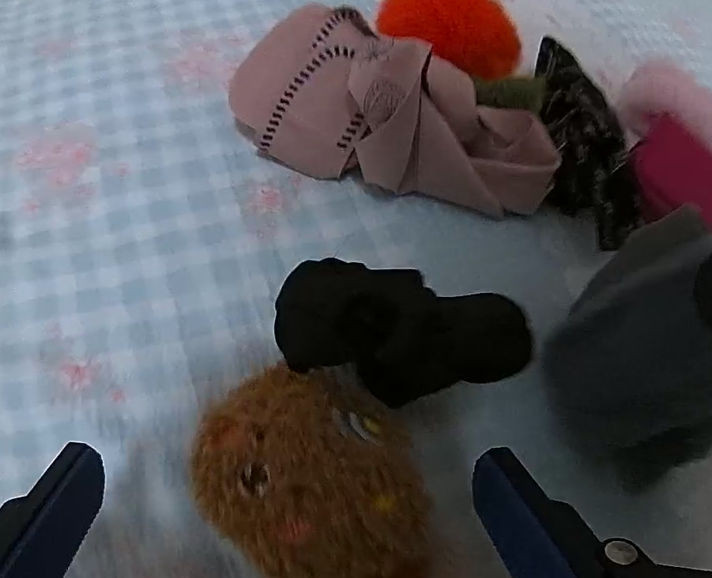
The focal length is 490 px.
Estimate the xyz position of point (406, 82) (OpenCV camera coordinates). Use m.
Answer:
(0.020, -0.075, 0.166)

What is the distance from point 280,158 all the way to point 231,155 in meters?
0.022

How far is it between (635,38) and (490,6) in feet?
0.679

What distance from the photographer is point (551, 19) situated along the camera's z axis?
0.289m

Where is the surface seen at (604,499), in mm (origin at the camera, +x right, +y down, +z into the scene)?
(92, 72, 146)

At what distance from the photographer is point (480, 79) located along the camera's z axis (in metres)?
0.200

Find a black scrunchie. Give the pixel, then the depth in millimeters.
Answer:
(393, 332), 125 millimeters

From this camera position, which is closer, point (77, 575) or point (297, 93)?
point (77, 575)

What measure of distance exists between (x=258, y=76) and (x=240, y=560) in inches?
7.11

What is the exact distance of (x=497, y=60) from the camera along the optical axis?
0.206m

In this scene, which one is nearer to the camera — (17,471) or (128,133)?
(17,471)

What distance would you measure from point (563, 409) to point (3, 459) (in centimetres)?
19.4

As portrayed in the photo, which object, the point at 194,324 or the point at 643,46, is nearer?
the point at 194,324

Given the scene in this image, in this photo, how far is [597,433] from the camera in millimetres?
149

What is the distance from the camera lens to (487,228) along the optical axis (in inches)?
7.76

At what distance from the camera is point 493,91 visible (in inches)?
7.62

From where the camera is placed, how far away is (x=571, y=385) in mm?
154

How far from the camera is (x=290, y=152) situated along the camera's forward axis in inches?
7.33

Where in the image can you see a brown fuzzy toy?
[307, 506]
